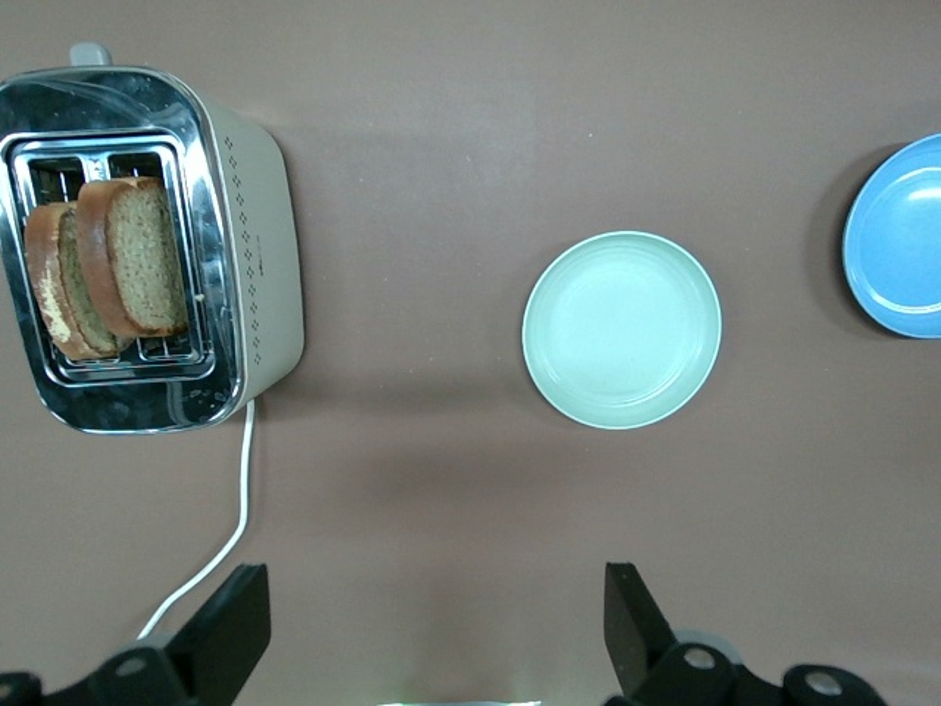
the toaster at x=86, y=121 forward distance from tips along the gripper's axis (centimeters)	22.1
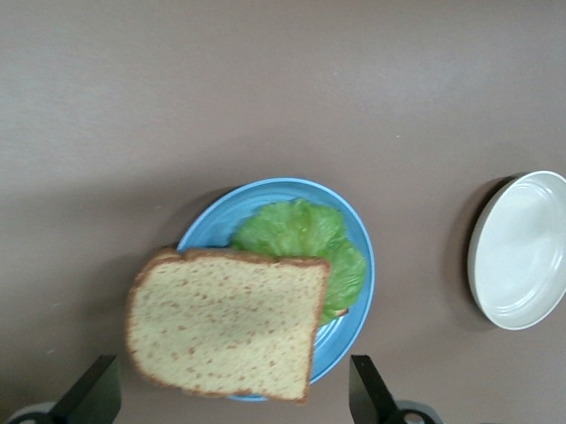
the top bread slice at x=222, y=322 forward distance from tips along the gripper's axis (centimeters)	13.0
